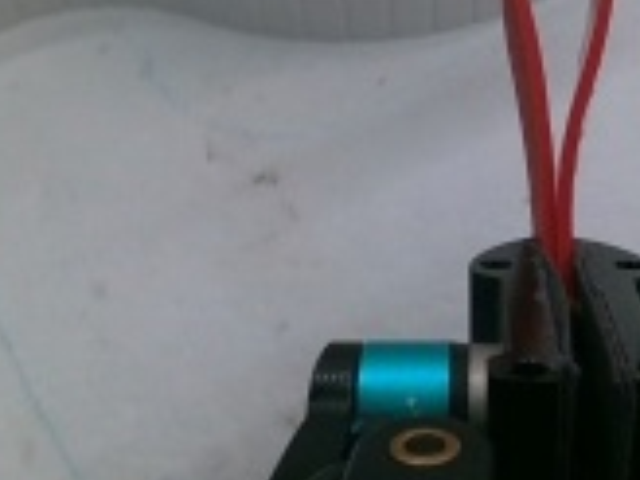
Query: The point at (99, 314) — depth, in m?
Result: Depth: 0.176 m.
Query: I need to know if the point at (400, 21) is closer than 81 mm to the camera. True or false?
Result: false
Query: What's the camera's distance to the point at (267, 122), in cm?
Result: It's roughly 19.6 cm from the lens.
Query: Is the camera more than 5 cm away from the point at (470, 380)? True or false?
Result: true
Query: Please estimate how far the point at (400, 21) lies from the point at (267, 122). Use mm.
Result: Close to 40 mm.
